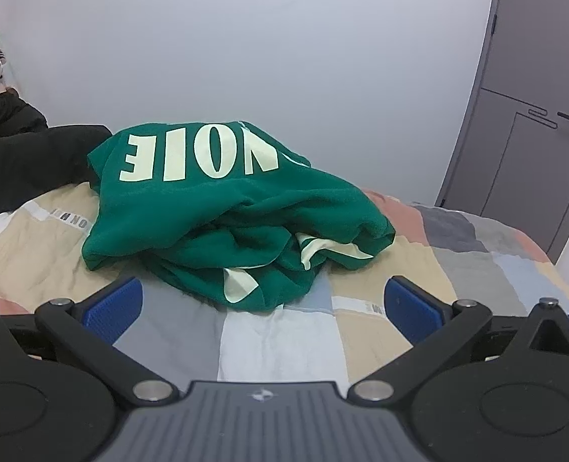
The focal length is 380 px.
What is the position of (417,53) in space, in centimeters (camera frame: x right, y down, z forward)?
(62.6, -80.5, 151.1)

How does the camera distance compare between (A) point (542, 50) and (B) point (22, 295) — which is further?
(A) point (542, 50)

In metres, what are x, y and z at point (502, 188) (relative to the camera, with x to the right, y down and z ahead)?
(0.855, -0.149, 1.287)

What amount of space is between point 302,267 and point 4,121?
0.737 m

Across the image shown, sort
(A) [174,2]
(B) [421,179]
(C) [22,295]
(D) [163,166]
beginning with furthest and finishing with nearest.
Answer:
1. (B) [421,179]
2. (A) [174,2]
3. (D) [163,166]
4. (C) [22,295]

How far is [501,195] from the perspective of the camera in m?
1.288

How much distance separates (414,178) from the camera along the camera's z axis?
1.794 metres

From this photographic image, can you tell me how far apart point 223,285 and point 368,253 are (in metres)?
0.247

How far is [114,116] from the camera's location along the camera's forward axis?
1.676 m

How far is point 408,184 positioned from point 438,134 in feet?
0.987

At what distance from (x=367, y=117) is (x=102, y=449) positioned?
1770mm

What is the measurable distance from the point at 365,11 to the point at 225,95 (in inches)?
29.95

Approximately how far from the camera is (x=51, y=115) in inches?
65.24

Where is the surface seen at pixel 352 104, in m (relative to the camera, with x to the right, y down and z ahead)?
(0.320, -0.579, 1.649)

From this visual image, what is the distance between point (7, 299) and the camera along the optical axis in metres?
0.335

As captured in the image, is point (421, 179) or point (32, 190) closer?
point (32, 190)

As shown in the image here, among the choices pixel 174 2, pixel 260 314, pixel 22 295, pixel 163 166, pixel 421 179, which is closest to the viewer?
pixel 22 295

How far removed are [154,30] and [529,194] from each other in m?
1.725

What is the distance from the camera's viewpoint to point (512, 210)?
1.202 meters

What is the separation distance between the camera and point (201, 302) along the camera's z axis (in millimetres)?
474

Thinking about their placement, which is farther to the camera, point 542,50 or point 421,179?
point 421,179

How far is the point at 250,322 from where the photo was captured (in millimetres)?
463

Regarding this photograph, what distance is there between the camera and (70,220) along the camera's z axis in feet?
1.692
